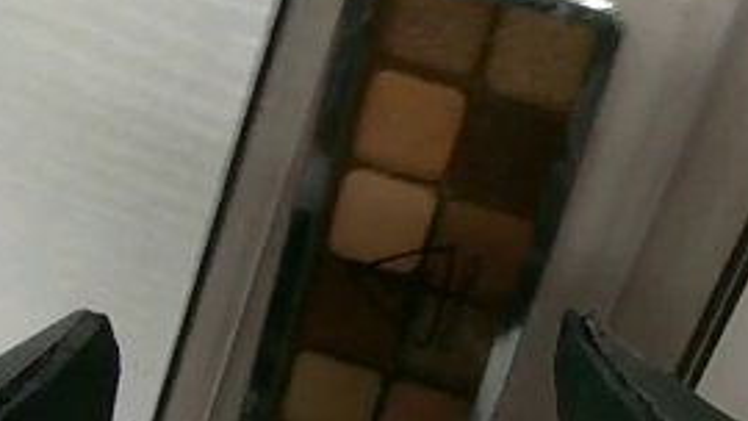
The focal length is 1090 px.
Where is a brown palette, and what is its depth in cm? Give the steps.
Location: (469, 78)
Opposite edges: (312, 228), (531, 298)
Size in pixels = √((531 - 312)² + (298 - 228)²) = 230 px
True size ≈ 4.7 cm
Distance = focal length · true size / size in pixels = 1090 · 4.7 / 230 = 22.3 cm
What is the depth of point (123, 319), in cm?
24.1
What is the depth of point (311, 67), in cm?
21.8
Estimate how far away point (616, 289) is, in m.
0.226
